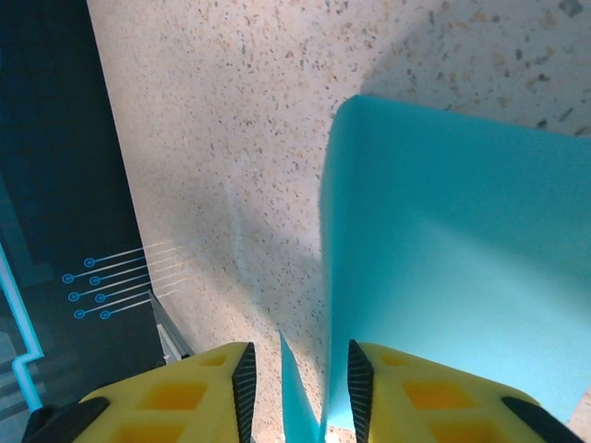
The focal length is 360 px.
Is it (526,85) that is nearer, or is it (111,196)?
(526,85)

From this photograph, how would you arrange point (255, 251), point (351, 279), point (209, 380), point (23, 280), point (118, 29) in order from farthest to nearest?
point (23, 280) > point (118, 29) > point (255, 251) > point (351, 279) > point (209, 380)

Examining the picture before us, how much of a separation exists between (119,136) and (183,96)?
13.40 inches

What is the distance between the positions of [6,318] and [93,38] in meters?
0.48

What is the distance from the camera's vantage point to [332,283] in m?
0.18

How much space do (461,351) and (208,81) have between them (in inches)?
8.62

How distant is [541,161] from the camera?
0.09 metres

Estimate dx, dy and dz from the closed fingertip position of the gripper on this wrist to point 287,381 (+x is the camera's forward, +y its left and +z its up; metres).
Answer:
(0.151, 0.008, -0.071)

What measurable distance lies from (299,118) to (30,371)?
73.6 cm

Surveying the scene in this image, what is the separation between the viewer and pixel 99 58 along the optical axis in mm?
562

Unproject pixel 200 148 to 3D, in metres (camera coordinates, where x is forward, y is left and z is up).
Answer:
(0.285, 0.076, 0.061)

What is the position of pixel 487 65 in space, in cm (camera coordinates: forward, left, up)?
(9.6, -5.1, 4.3)

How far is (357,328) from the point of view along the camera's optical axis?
168 millimetres

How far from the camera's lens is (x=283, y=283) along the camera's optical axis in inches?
8.90

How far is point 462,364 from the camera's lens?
0.404 feet

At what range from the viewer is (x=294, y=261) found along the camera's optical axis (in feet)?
0.68

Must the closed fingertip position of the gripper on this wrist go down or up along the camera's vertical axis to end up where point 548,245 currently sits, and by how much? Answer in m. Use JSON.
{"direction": "up", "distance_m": 0.029}

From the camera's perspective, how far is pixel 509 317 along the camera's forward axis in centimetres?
10.6

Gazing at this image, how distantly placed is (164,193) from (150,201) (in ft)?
0.31

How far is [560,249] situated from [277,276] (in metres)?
0.16

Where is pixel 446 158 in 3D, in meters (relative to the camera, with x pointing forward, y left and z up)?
(0.109, -0.045, 0.020)

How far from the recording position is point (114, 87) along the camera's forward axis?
512mm

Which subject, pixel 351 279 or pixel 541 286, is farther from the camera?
pixel 351 279

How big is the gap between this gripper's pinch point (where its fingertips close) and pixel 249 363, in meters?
0.01

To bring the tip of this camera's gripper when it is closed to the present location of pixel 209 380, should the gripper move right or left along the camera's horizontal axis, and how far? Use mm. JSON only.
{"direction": "left", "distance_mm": 18}

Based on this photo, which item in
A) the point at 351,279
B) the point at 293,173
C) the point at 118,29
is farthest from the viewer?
the point at 118,29

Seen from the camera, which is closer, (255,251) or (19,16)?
(255,251)
